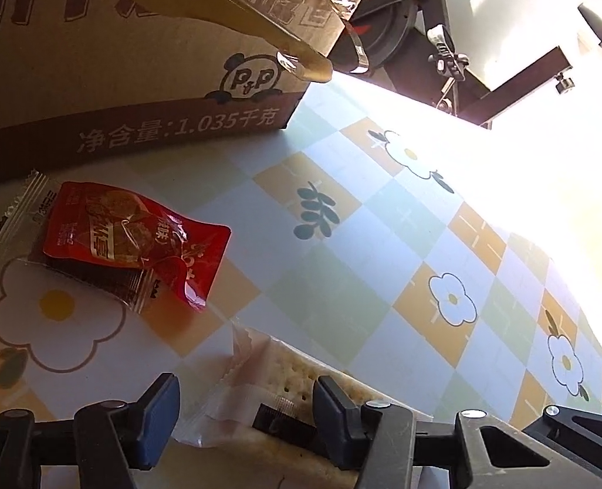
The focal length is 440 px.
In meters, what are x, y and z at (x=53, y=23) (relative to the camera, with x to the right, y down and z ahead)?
(-0.085, -0.083, 0.126)

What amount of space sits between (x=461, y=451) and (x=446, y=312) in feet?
0.630

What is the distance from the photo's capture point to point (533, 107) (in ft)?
3.234

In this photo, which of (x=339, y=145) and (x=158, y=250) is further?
(x=339, y=145)

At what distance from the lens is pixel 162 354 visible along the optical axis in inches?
6.52

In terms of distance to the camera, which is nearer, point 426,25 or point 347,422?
point 347,422

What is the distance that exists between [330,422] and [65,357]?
102 mm

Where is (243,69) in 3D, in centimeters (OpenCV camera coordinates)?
(-2.8, -9.2, 21.6)

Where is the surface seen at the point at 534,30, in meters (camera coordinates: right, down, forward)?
(0.720, -0.652, 1.077)

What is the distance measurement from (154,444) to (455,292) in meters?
0.233

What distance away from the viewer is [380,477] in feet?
0.225

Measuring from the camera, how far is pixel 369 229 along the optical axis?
0.274 meters

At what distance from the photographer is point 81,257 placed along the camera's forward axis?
15.3cm

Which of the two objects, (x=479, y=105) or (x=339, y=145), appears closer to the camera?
(x=339, y=145)

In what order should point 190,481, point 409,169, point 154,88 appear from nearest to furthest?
point 190,481
point 154,88
point 409,169

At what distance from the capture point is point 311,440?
5.59 inches

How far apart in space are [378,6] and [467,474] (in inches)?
52.62

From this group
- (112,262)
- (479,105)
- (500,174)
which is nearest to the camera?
(112,262)

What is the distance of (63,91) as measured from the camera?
0.154m

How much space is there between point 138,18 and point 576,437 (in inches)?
10.12

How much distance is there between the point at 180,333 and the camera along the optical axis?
0.572 feet

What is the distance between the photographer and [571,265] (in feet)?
1.377

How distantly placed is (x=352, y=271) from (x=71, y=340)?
5.98 inches
